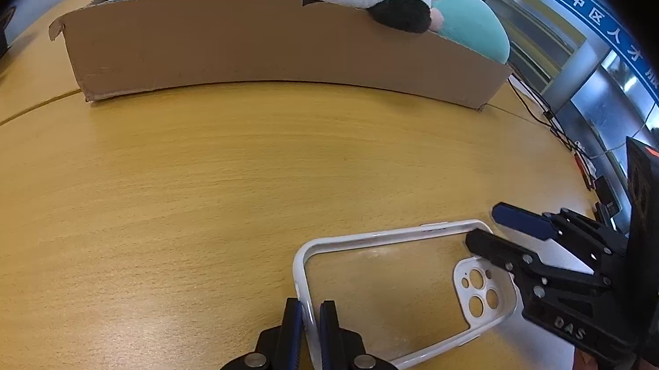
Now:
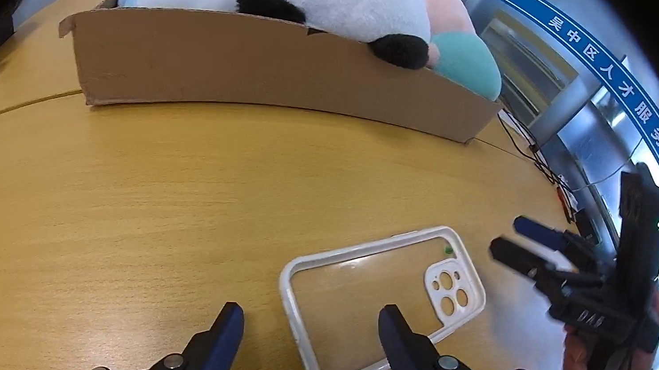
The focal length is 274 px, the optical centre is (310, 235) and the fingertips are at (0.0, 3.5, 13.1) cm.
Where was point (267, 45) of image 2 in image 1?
[262, 19]
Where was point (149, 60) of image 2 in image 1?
[142, 49]
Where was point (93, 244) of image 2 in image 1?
[100, 236]
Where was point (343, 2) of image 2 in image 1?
out of view
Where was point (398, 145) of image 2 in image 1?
[409, 114]
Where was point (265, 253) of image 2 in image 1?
[276, 234]
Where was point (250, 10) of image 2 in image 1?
out of view
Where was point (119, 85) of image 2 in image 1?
[116, 78]
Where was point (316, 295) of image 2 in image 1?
[332, 282]
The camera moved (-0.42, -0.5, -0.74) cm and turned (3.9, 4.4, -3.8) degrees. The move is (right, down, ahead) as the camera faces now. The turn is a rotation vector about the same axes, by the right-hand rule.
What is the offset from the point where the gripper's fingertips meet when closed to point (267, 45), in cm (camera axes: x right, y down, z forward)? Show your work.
Match in image 1: (262, 19)
Lens distortion: significant, but it mostly cancels in the depth
Corrected for the turn = (262, 19) rotated by (-3.9, -4.4, 3.8) degrees = (256, 42)
Disparity in x = 256 - 267 = -11 px
Pixels from centre = 256 - 310 = -54 px
Depth = (focal length * move right - pixels from centre * move ahead) / disparity = (274 * (-0.42) - (-54) * (-0.74)) / (-11) = (-115.08 - 39.96) / (-11) = -155.04 / (-11) = 14.1 cm
Right of the camera: about -2.7 cm
Down from the camera: about -12.1 cm
Offset = (right, down, depth) - fingertips = (-2.7, -12.1, 14.1) - (0.0, 3.5, 13.1) = (-2.7, -15.6, 1.0) cm
Between the fingers? no
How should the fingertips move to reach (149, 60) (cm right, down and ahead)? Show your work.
Match in image 1: (142, 49)
Lens distortion: too large to triangulate
Depth by eye: about 13.4 cm
Right of the camera: about -11.0 cm
Down from the camera: about -12.0 cm
Offset = (right, down, depth) - fingertips = (-11.0, -12.0, 13.4) - (0.0, 3.5, 13.1) = (-11.0, -15.5, 0.3) cm
Between the fingers? no
